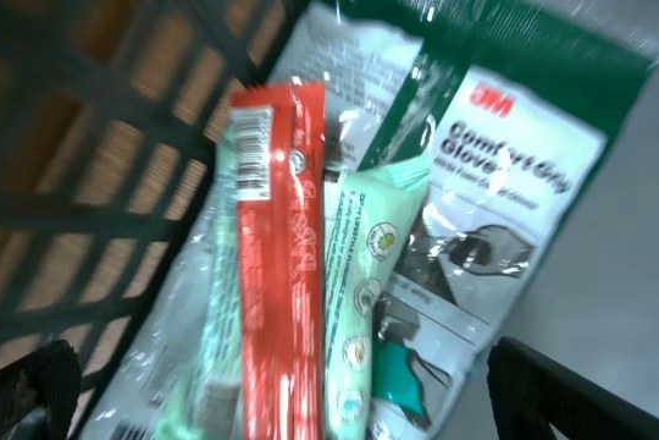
**Suppose the right side of the image were blacked out. Would the part of the basket at [61, 109] be hidden?**
No

**Would the basket at [61, 109] sit on the left once the photo is rotated through 180 degrees?**
No

